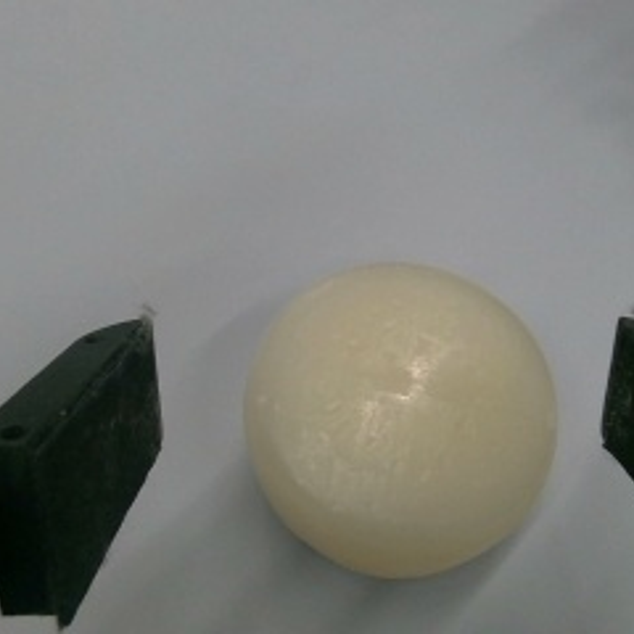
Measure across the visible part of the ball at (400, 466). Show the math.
Physical span: about 6.5 cm
Edges: (400, 265), (400, 577)
Span in pixels = 577 - 265 = 312 px
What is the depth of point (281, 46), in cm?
22.6
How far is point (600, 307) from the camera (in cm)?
16.9
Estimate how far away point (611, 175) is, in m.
0.196
